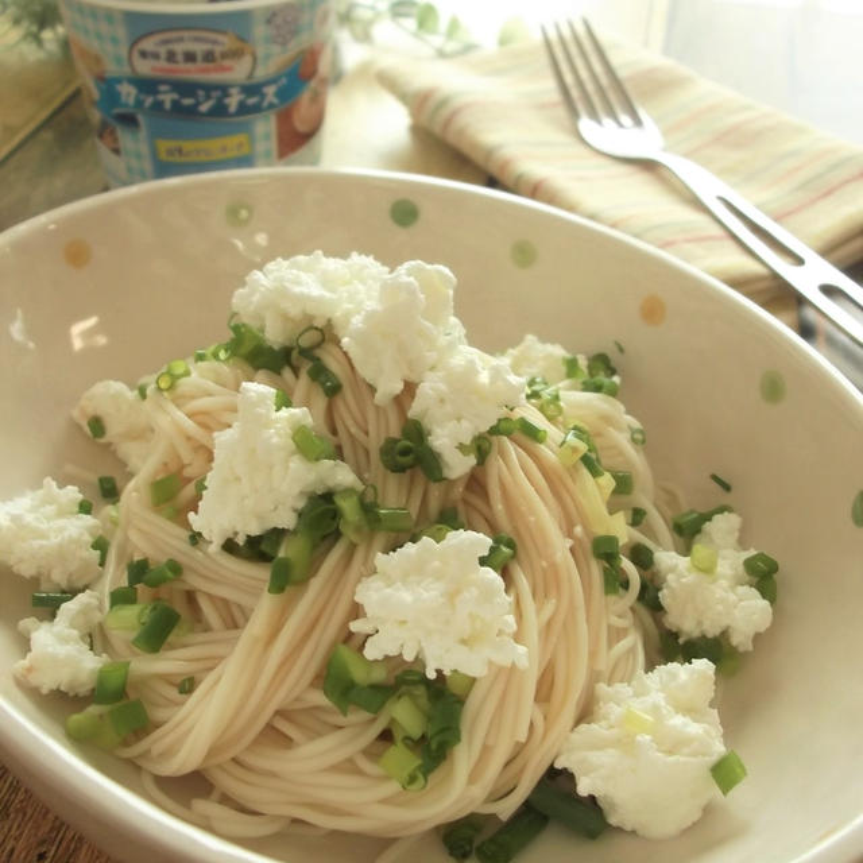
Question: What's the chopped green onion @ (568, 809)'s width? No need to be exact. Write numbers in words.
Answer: Six millimetres.

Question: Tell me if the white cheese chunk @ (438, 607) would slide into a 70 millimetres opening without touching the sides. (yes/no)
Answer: Yes.

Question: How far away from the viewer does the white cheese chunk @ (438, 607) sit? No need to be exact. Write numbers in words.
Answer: Two hundred eighty-six millimetres.

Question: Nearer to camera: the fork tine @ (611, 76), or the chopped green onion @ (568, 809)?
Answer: The chopped green onion.

